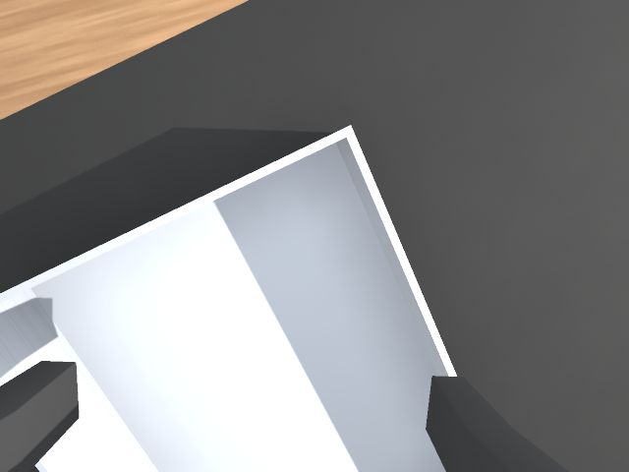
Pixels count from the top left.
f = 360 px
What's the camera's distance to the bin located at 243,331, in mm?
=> 207 millimetres
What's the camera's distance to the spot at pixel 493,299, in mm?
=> 211 millimetres
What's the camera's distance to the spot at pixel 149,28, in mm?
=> 174 millimetres
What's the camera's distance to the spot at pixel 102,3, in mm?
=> 171 millimetres
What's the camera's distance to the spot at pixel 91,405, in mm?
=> 203 millimetres
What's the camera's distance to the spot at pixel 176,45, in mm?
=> 176 millimetres
